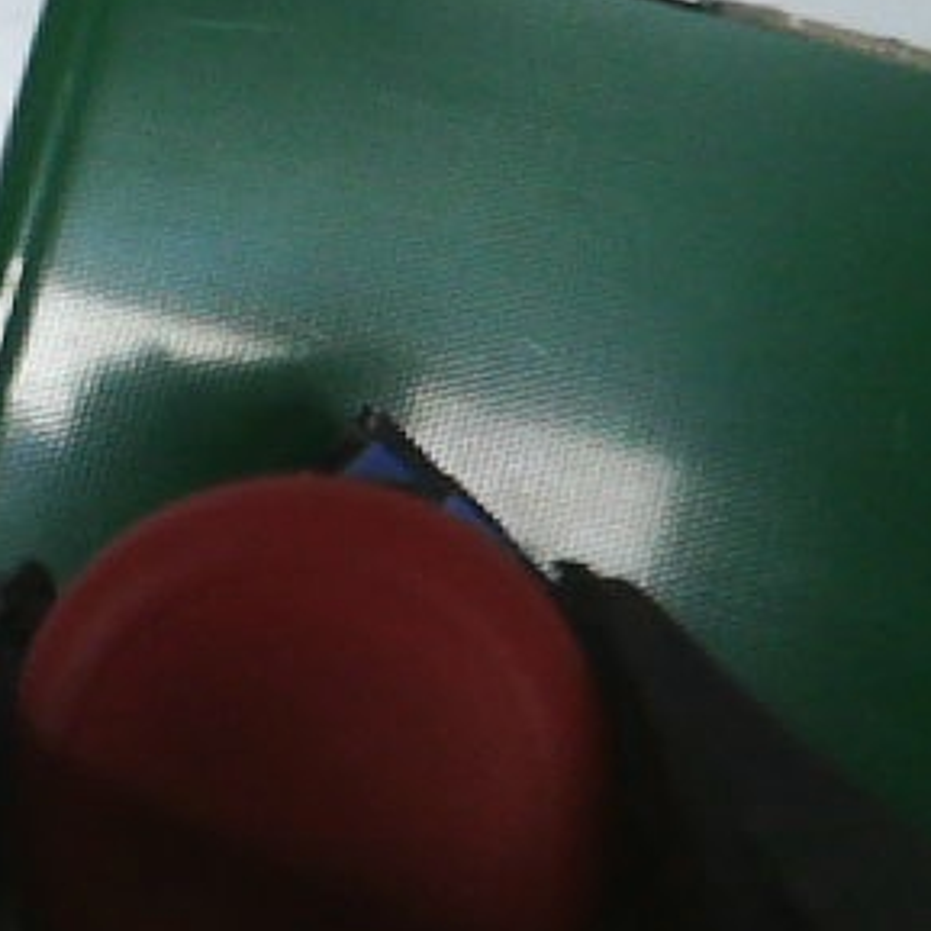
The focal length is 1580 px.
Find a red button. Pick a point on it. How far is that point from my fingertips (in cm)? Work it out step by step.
Where the fingertips would meet: at (290, 779), depth ≈ 11.6 cm
Red button: at (310, 771), depth ≈ 9.4 cm
Forward = object depth - fingertip depth = 9.4 - 11.6 = -2.2 cm
Right of the fingertips ≈ 0.1 cm
Down from the fingertips ≈ -0.7 cm
Distance = √(forward² + right² + down²) = √((-2.2)² + 0.1² + (-0.7)²) = 2.3 cm
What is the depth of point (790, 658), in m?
0.185
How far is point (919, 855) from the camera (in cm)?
7.7
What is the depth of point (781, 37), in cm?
19.0
